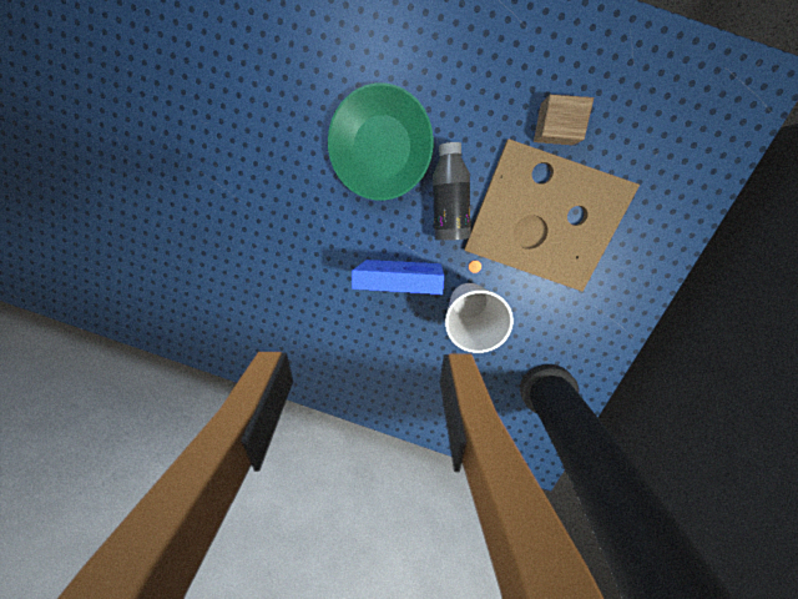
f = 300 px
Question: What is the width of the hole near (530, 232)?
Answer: 4.9 cm

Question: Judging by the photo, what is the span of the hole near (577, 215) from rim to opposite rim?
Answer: 2.8 cm

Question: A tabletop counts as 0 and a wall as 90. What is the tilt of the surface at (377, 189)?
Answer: 34 deg

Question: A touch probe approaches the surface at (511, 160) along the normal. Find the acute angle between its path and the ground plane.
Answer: 90 deg

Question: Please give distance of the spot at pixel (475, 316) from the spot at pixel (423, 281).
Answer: 14.6 cm

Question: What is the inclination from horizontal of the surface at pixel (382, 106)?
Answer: 31 deg

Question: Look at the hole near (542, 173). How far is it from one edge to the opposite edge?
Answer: 2.9 cm

